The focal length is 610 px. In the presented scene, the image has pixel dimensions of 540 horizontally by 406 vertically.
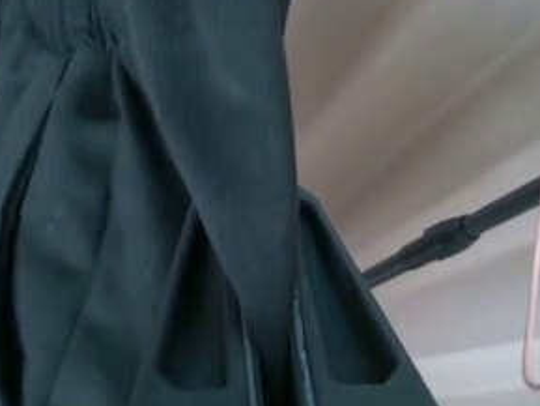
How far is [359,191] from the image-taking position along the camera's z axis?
3.696 ft

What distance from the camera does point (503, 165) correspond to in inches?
30.19

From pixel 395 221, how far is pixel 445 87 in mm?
232

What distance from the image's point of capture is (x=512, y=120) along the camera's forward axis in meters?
0.77

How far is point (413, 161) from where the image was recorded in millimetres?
969

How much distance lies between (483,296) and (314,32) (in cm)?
47.9

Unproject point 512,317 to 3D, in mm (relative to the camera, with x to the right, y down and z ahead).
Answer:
(339, 162, 893)

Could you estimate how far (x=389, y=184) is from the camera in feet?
3.37

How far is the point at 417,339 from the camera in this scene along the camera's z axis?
1.10m

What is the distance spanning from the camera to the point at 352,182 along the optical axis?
1.11m

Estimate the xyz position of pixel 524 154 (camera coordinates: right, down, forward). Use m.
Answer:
(0.291, -0.057, 0.740)

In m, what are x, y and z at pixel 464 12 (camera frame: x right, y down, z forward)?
(0.225, -0.226, 0.749)

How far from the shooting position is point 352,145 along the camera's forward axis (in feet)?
3.35

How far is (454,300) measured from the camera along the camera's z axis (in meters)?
1.02
